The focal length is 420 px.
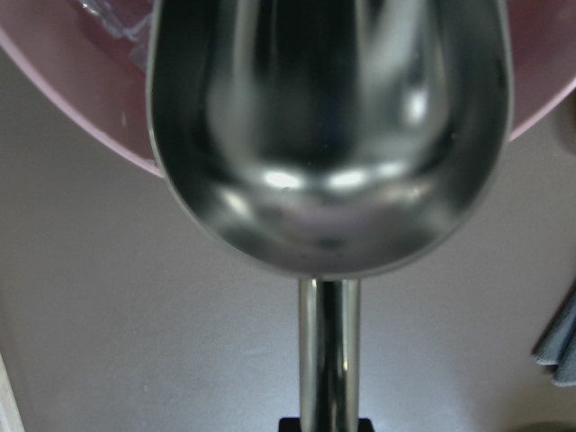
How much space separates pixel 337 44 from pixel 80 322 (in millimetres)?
248

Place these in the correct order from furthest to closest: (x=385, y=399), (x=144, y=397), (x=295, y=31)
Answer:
(x=385, y=399)
(x=144, y=397)
(x=295, y=31)

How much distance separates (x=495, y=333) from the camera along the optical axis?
32.0 centimetres

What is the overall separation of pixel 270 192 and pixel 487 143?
0.072 m

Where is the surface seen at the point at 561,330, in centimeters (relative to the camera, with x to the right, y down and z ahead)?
(21.0, 9.0, 32.0)

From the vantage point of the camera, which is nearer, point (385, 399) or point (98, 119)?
point (98, 119)

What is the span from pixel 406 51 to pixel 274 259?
73 mm

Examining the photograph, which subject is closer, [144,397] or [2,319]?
[2,319]

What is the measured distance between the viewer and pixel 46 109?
0.211m

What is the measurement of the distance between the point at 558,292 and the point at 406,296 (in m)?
0.117

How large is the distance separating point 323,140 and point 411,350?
0.247 metres

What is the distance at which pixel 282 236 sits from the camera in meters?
0.123

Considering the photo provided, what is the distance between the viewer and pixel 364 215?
0.410ft

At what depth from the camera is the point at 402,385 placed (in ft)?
1.104

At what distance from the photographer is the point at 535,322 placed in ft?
1.046

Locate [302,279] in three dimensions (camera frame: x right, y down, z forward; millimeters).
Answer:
(4, 18, 115)

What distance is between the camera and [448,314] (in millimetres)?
305

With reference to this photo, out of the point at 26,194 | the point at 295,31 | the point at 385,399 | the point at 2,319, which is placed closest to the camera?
the point at 295,31

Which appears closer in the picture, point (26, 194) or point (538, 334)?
point (26, 194)

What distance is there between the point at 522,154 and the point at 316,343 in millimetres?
207

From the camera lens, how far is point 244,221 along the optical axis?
4.88 inches

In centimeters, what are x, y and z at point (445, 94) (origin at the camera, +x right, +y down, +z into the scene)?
(4.8, -3.6, 12.6)

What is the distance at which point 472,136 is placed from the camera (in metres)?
0.131
